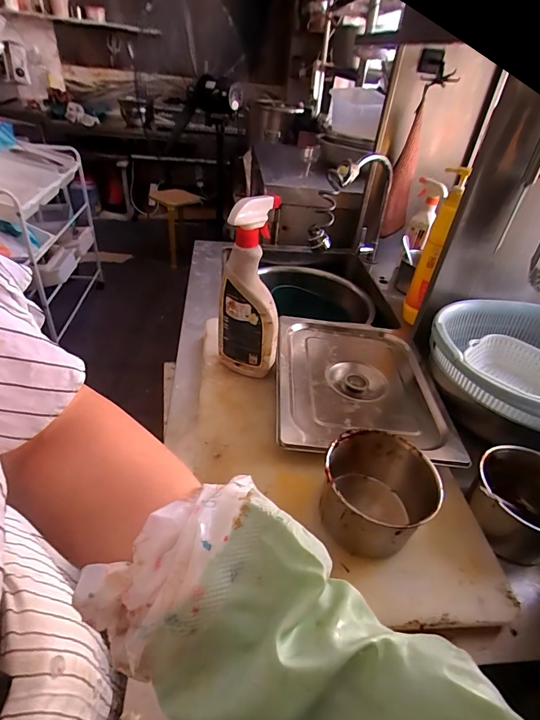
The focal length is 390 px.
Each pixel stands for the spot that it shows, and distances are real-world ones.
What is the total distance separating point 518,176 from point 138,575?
740 millimetres

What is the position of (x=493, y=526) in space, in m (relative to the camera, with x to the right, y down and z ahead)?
(0.280, 0.209, 0.492)

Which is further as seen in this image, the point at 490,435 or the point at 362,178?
the point at 362,178

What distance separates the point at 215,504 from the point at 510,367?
2.287ft

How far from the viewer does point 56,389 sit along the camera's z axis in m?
0.200

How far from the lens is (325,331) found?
2.437 ft

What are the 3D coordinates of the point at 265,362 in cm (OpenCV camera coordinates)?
(-0.7, 0.4, 62.2)

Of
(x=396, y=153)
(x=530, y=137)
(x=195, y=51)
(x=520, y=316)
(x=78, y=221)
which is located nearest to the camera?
(x=530, y=137)

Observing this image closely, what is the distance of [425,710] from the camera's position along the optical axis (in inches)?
5.93

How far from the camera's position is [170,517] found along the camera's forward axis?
0.187 metres

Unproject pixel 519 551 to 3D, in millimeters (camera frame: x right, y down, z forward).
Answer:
(301, 231, 474)

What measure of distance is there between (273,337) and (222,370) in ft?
0.376

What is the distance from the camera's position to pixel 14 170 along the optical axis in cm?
163.1

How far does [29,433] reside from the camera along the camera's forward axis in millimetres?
195

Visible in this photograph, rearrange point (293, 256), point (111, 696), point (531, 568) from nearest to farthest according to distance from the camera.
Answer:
point (111, 696), point (531, 568), point (293, 256)

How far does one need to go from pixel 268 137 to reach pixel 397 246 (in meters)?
1.735

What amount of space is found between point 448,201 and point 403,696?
807mm

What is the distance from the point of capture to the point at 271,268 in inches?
46.18

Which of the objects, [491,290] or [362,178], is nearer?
[491,290]

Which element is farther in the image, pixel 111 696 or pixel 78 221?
pixel 78 221

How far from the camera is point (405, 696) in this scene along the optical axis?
15.3 centimetres

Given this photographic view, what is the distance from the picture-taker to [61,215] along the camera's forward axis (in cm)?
202.4

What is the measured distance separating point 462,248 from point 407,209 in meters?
0.459
